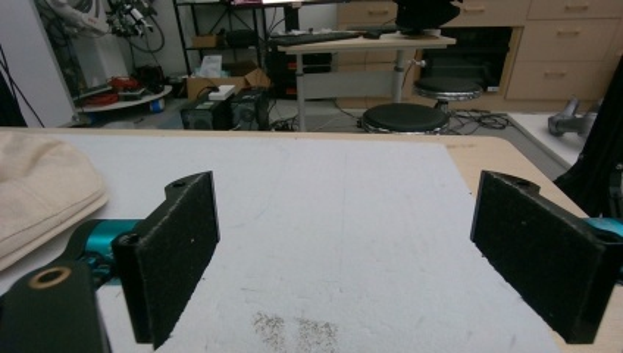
- What's the z-distance of point (291, 141) from the camera? I need it in millimetres. Roughly is fine.
- 436 millimetres
- What's the z-distance of point (322, 140) from the camera? I need it in millimetres. Roughly is fine.
- 438 millimetres
- What's the z-distance of point (566, 21) from the camera? I need it in millimetres. Roughly is fine.
- 2176 millimetres
- What's the z-distance of point (537, 53) from the camera? I need it in millimetres. Roughly is fine.
- 2301 millimetres
